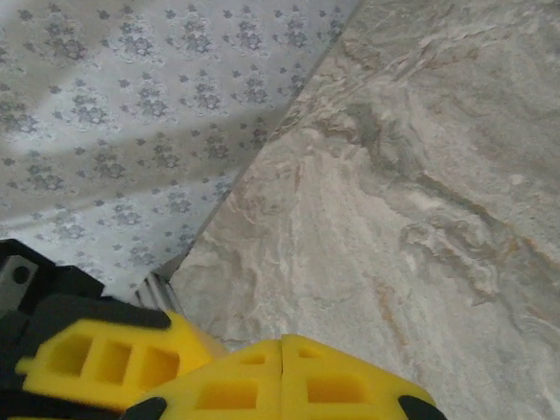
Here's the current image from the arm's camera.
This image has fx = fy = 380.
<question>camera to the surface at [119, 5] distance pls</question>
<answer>18.8 in</answer>
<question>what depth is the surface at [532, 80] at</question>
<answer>13.8 in</answer>
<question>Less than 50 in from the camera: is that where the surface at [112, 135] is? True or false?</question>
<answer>true</answer>
